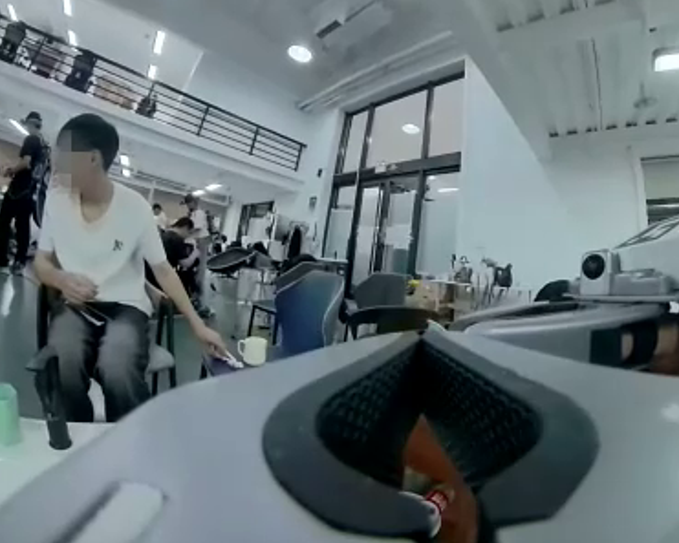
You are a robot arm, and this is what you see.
Of the spot at [196, 289] and the spot at [286, 280], the one sitting further away is the spot at [196, 289].
Of the spot at [604, 15] and the spot at [396, 236], the one sitting further away is the spot at [396, 236].
Of the spot at [548, 61] and the spot at [198, 149], the one sitting further away is the spot at [198, 149].
The distance separating the spot at [548, 61] and the spot at [604, 15] is roughly 0.68 m.
The segment joining the spot at [196, 289] and the spot at [286, 280] has a length of 1.78 m.
In camera coordinates, the spot at [500, 44] has a depth of 1.28 m.
